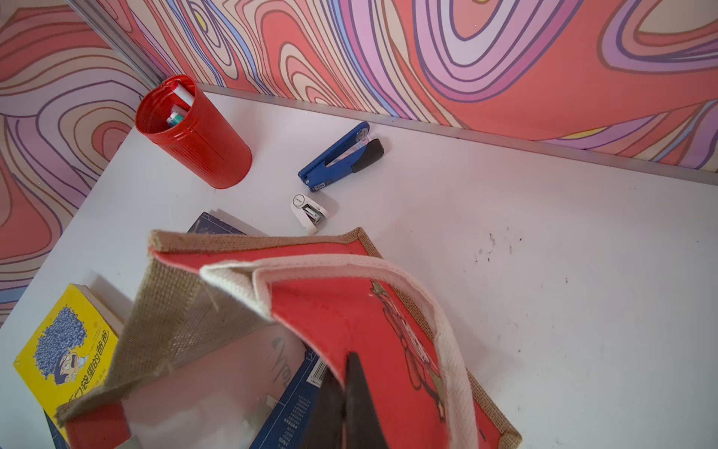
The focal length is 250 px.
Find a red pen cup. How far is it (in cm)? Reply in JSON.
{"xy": [203, 142], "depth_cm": 40.4}
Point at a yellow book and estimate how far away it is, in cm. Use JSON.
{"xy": [61, 363], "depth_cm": 39.9}
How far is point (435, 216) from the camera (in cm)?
40.6
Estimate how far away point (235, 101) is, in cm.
58.3
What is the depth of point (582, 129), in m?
0.393
